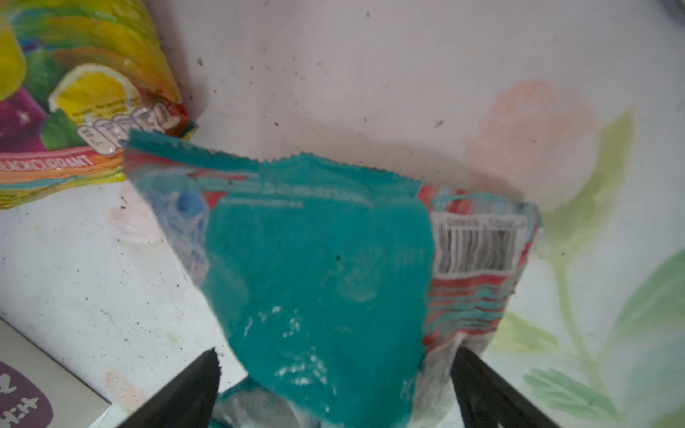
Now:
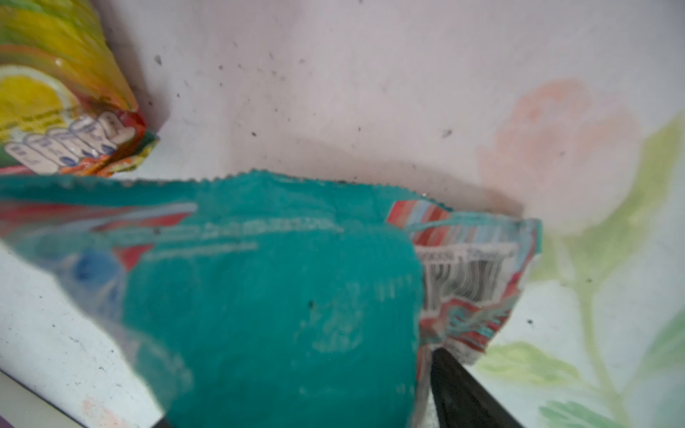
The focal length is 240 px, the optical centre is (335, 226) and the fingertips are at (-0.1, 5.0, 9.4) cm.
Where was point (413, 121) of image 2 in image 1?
[410, 113]
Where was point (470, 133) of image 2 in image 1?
[458, 124]
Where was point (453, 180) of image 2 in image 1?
[444, 164]
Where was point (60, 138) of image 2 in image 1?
[121, 123]
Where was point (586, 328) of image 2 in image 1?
[562, 298]
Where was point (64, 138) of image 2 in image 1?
[124, 123]
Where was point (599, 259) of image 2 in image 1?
[570, 234]
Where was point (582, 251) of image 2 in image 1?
[555, 227]
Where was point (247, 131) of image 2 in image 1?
[271, 121]
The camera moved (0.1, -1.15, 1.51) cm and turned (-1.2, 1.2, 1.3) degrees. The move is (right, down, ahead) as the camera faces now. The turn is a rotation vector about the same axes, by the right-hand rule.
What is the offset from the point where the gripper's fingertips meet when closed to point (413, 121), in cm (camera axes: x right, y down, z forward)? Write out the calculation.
In image 1: (410, 113)
Lens distortion: small, but non-square pixels can throw off triangulation
Depth by eye ≈ 7.7 cm
Right of the camera = (x − centre x) × depth ÷ focal length = (413 − 335) × 7.7 ÷ 240 = 2.5 cm
Down from the camera = (y − centre y) × depth ÷ focal length = (121 − 226) × 7.7 ÷ 240 = -3.4 cm
Offset = (right, down, depth) − fingertips = (2.5, -3.4, 7.7) − (-0.1, 5.0, 9.4) = (2.6, -8.4, -1.7) cm
Between the fingers? no
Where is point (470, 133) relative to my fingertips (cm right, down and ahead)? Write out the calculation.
In image 1: (458, 124)
Lens distortion: small
Corrected for the turn = (458, 124) rotated by (1.2, -1.2, -1.3) degrees = (450, 116)
Disparity in x = 450 − 470 = -20 px
Pixels from centre = 450 − 335 = 115 px
Depth = (focal length × move right − pixels from centre × move ahead) ÷ disparity = (240 × 0.1 − 115 × 1.51) ÷ (-20) = (24 − 173.65) ÷ (-20) = -149.65 ÷ (-20) = 7.5 cm
Right of the camera ≈ 4.2 cm
Down from the camera ≈ -2.7 cm
Offset = (right, down, depth) − fingertips = (4.2, -2.7, 7.5) − (-0.1, 5.0, 9.4) = (4.3, -7.7, -1.9) cm
Between the fingers? no
